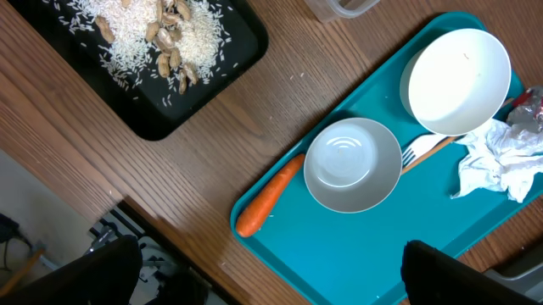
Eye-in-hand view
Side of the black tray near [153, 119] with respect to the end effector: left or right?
left
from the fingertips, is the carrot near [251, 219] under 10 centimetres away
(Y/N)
N
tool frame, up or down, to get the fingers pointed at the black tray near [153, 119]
down
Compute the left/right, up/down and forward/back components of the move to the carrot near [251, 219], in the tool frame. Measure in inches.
left: 1.1; down: 6.5; forward: 8.4
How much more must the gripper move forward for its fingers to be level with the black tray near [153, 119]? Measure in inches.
10.1
